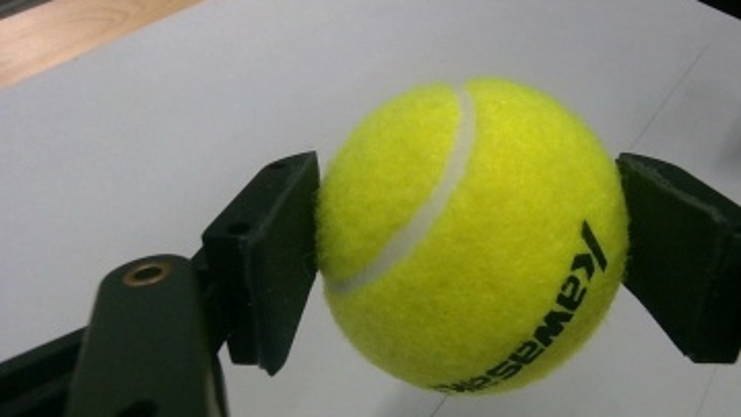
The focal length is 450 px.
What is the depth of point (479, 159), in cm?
7.9
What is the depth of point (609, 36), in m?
0.357
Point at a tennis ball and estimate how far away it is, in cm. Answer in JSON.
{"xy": [471, 219], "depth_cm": 7.8}
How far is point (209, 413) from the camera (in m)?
0.050
